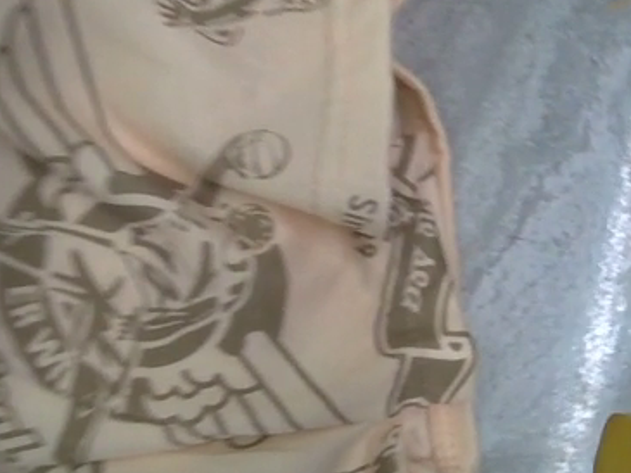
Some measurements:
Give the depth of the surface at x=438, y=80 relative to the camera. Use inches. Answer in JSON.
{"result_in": 8.3}
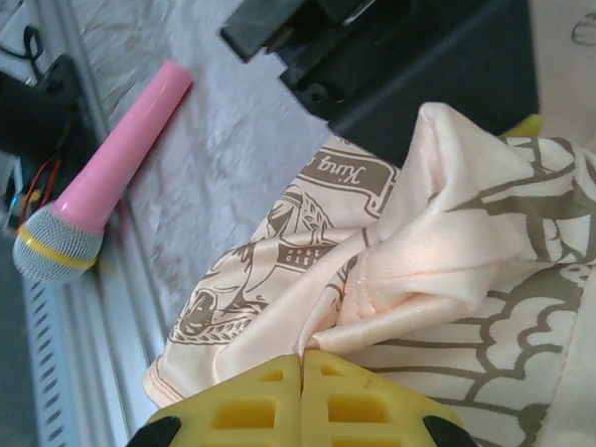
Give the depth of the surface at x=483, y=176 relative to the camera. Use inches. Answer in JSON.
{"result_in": 4.2}
